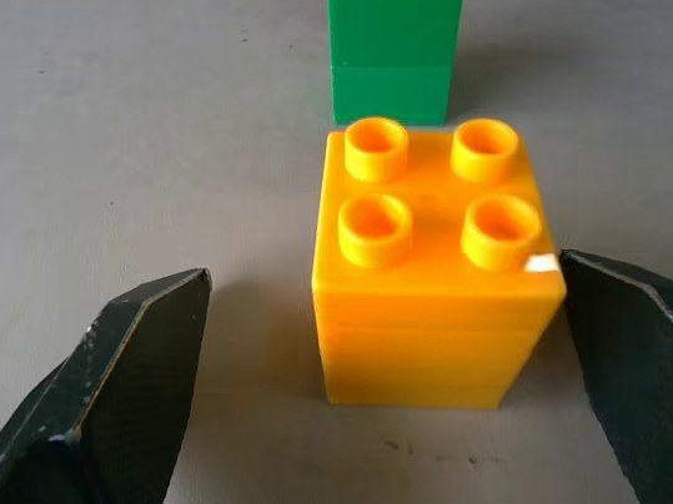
Measured from the camera, point [622, 5] is 17 cm away.
A straight line from point [490, 181] to the yellow cube seen at [431, 278] would be 2 cm long.
Along the optical axis, the green cube seen at [393, 40] is offset behind point [473, 406] by 3 cm.
The yellow cube seen at [431, 278] sits 7 cm from the camera.
